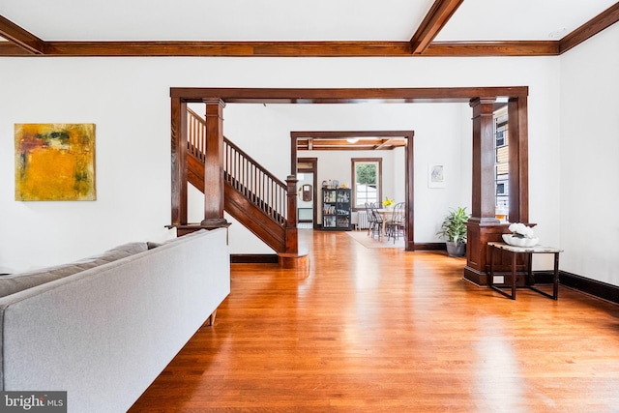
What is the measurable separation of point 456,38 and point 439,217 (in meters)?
3.98

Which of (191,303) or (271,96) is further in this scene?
(271,96)

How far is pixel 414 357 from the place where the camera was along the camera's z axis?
7.59ft

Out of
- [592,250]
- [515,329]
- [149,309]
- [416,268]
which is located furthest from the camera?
[416,268]

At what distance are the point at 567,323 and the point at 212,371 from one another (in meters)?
3.07

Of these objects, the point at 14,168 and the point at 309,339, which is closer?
the point at 309,339

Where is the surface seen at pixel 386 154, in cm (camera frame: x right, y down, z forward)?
(281, -191, 1180)

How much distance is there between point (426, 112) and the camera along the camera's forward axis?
23.2 feet

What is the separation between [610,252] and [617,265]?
146 millimetres

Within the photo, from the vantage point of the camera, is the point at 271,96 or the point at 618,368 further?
the point at 271,96

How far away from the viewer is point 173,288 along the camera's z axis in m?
1.96

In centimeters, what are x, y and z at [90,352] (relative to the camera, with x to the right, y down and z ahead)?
(-81, 54, 120)

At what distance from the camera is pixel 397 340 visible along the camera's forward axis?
2582 mm

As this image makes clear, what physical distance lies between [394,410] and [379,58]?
3.93m

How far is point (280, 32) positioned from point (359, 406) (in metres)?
3.86

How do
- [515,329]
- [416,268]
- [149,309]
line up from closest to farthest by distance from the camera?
[149,309] < [515,329] < [416,268]

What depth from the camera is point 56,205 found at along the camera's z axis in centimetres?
412

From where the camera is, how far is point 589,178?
377 cm

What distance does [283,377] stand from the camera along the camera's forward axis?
2.06 metres

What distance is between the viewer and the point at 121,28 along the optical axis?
3750mm

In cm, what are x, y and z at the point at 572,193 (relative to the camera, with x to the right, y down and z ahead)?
(328, -16, 404)

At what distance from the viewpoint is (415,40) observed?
392cm

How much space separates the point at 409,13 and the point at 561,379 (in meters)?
3.48
